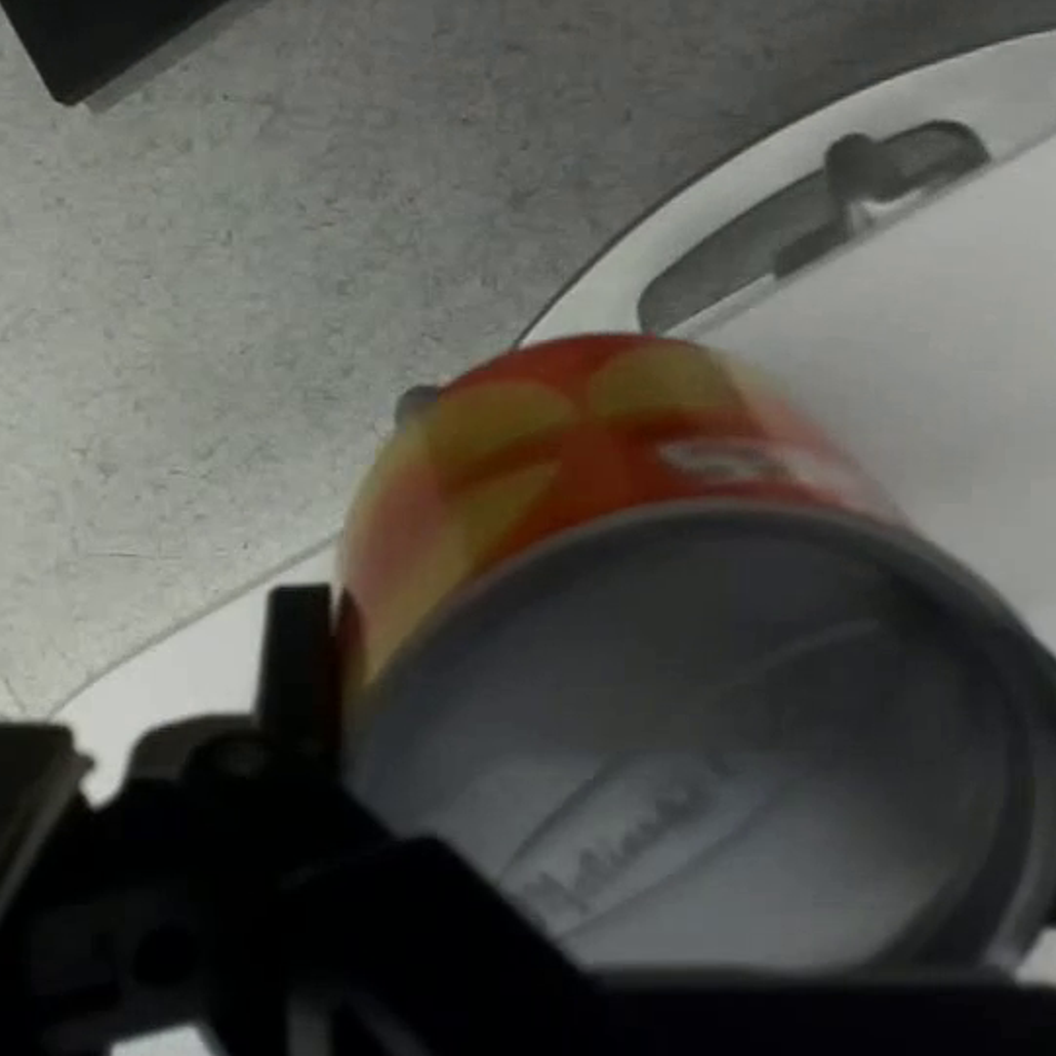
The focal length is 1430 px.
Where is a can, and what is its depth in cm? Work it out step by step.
Position in the image: (717, 713)
Opposite edges: (340, 645), (1050, 662)
Span in the image = sqrt((1050 - 340)^2 + (662 - 645)^2) = 710 px
Real span: about 6.8 cm
Distance from the camera = focal length * real span / span in the image = 1430 * 6.8 / 710 = 13.7 cm
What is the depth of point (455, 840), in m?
0.14
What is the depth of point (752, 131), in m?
0.60
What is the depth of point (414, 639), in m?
0.13
